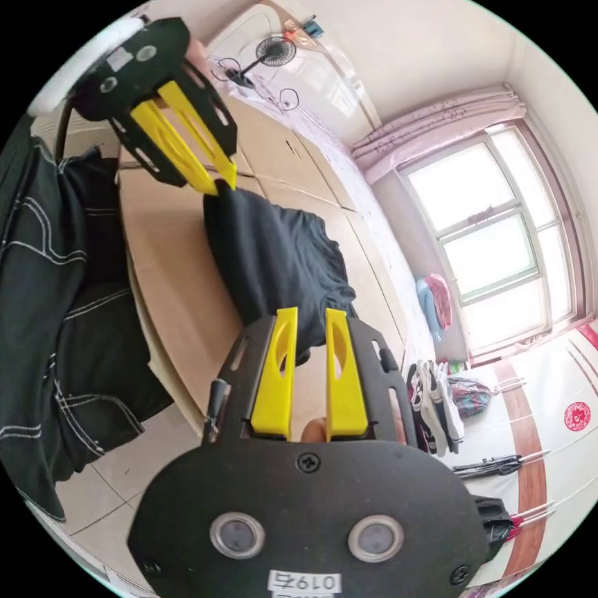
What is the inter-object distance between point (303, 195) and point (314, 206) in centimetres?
6.1

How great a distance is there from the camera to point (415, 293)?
233.1 cm

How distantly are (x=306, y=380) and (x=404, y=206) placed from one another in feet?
10.968

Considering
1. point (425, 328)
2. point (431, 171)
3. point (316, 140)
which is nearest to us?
point (316, 140)

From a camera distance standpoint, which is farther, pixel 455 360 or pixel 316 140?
pixel 455 360

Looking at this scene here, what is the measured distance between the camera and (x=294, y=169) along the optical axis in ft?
2.418

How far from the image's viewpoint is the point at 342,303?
471mm

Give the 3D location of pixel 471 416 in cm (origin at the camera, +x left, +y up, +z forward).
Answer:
(-194.5, -129.2, 138.6)

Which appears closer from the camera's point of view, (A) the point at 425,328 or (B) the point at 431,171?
(A) the point at 425,328

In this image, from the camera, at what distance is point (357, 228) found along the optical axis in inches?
42.55

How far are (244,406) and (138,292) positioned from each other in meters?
0.258

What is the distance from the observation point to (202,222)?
1.065 ft

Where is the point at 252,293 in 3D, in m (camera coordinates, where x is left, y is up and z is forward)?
(0.073, 0.009, 0.300)

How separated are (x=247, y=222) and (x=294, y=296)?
14.9 centimetres

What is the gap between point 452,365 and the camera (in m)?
2.517

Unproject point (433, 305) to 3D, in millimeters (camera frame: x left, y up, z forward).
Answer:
(-1834, -70, 2269)

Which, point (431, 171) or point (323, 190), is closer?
point (323, 190)

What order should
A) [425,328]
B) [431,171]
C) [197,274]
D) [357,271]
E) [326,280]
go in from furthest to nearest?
[431,171]
[425,328]
[357,271]
[326,280]
[197,274]

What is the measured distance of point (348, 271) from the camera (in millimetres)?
725

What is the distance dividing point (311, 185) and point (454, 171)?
11.133ft

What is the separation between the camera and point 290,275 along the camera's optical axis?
13.49 inches

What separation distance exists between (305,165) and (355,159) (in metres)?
2.551

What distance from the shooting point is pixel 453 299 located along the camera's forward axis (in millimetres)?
2550
